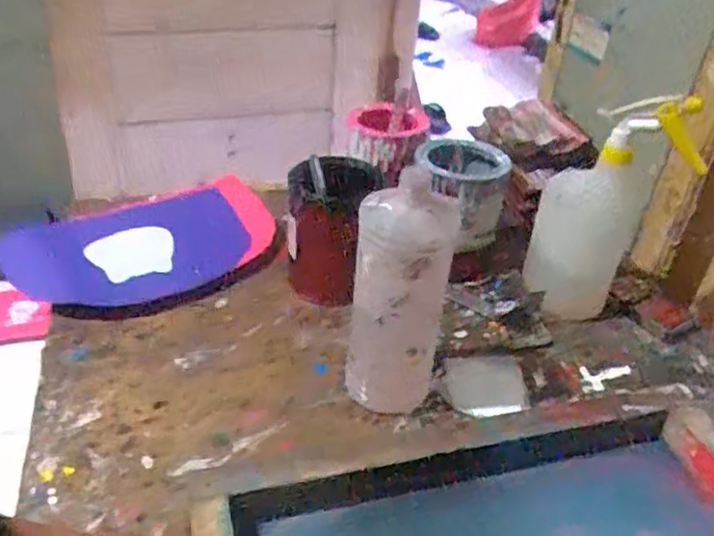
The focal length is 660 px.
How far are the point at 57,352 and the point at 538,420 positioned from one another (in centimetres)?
47.2

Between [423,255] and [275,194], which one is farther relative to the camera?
[275,194]

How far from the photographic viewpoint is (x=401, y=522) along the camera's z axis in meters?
0.53

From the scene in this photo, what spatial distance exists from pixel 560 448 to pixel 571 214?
0.991 feet

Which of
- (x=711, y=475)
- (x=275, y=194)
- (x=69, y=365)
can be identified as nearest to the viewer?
(x=711, y=475)

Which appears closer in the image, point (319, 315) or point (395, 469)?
point (395, 469)

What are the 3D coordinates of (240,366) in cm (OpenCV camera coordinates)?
(-11.7, 9.9, 66.3)

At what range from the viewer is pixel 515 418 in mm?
572

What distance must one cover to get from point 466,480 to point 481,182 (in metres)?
0.36

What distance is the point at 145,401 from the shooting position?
0.63 meters

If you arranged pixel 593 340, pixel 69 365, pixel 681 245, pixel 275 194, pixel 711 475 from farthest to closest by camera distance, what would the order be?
pixel 275 194
pixel 681 245
pixel 593 340
pixel 69 365
pixel 711 475

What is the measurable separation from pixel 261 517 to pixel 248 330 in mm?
224

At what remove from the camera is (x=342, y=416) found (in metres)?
0.63

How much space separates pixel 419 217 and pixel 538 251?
31.0 cm

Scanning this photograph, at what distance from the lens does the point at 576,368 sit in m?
0.71

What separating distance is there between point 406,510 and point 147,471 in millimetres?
220

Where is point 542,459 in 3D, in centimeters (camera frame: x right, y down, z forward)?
(15.9, 16.4, 56.9)

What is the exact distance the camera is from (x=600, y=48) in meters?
0.93

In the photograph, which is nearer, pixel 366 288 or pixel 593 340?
pixel 366 288

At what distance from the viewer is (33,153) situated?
109.9cm

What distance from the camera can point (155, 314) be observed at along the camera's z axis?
2.352 feet

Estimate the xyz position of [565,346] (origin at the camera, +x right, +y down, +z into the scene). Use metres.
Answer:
(0.228, 0.086, 0.729)

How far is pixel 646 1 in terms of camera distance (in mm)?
903
